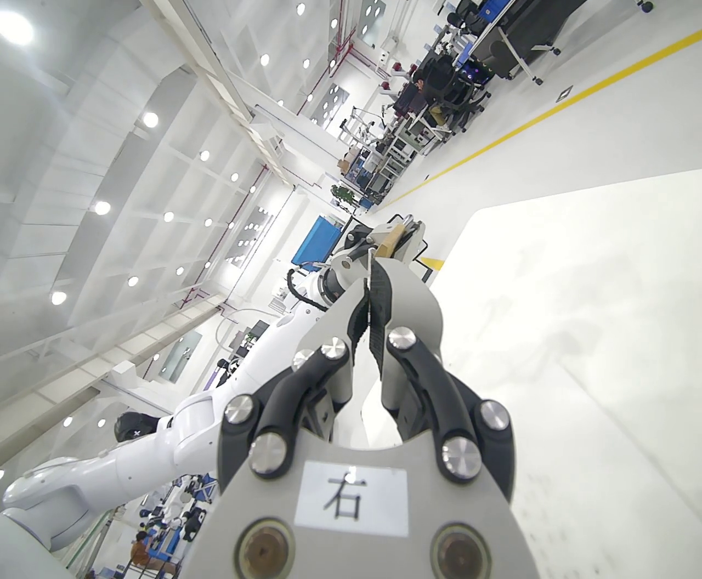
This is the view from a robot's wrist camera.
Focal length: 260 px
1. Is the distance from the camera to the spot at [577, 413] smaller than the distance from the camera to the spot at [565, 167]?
Yep.
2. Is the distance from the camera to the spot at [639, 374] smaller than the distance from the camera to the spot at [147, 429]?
Yep.
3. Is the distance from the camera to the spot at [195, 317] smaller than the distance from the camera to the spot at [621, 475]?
Nope.
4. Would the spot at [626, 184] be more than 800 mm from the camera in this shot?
Nope.
